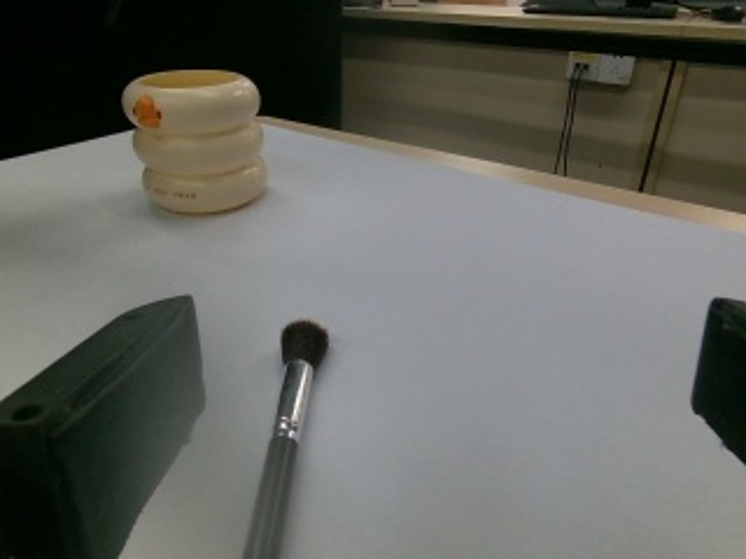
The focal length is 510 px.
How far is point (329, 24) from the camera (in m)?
1.395
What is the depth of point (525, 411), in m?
0.232
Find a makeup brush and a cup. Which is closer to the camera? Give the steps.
Makeup brush: at (304, 336), depth ≈ 25.3 cm
Cup: at (189, 108), depth ≈ 36.3 cm
Compare the depths: 25.3 < 36.3
Closer: makeup brush
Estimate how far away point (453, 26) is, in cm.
120.2
